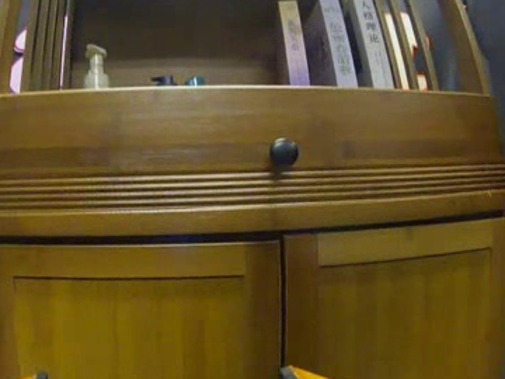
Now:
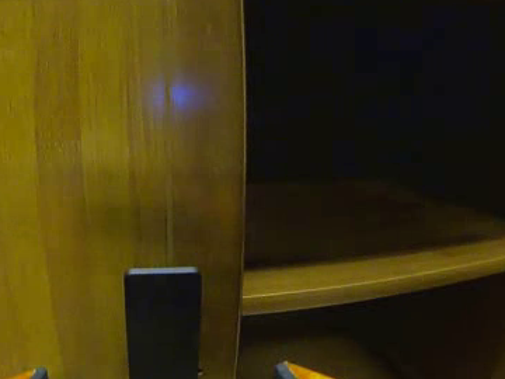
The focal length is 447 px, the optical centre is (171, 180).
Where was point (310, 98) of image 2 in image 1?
hidden
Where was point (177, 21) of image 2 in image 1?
[250, 309]
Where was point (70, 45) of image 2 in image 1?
[200, 322]
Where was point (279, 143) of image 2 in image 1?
hidden
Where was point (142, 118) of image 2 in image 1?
[233, 353]
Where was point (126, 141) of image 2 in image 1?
[226, 363]
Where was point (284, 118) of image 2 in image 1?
hidden
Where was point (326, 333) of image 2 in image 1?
out of view
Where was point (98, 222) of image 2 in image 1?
out of view
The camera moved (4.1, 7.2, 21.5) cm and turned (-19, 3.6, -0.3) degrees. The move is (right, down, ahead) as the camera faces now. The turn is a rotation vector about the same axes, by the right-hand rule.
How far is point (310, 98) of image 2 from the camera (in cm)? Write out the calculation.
In image 1: hidden, so can't triangulate
Depth by eye ≈ 47.8 cm
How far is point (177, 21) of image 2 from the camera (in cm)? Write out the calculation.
In image 1: (250, 309)
Lens distortion: too large to triangulate
Depth by eye ≈ 17.0 cm
